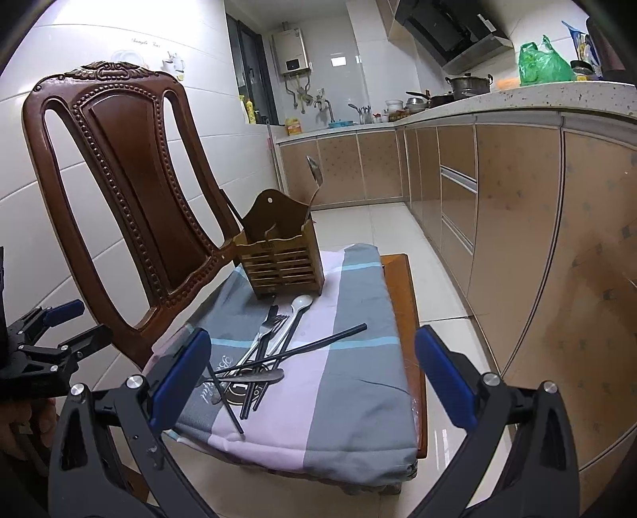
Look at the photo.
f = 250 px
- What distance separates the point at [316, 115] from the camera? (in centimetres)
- Roughly 243.5 centimetres.
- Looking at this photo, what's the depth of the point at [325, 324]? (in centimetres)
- The point at [325, 324] sits about 38.0 centimetres away.
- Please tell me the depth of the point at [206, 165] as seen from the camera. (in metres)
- Maybe 0.515 metres.
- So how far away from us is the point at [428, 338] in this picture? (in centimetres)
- 9.4 centimetres from the camera.
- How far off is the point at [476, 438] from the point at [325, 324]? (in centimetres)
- roughly 34.5 centimetres
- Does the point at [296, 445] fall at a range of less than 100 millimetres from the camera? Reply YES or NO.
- NO
